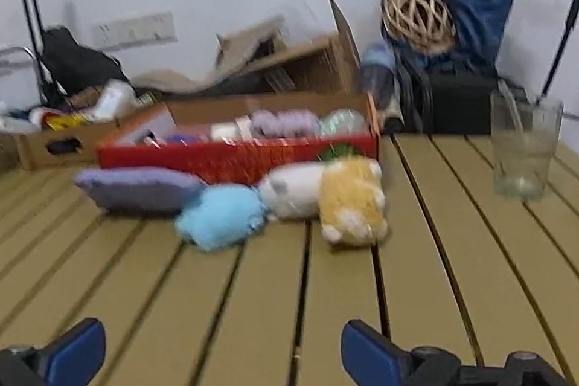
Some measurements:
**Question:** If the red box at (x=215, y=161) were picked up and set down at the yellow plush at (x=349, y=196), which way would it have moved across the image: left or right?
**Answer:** Right.

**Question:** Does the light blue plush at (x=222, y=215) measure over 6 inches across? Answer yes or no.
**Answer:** No.

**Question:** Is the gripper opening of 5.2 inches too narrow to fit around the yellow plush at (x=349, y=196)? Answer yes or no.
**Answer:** No.

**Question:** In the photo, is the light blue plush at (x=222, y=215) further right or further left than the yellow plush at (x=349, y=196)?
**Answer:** Left.

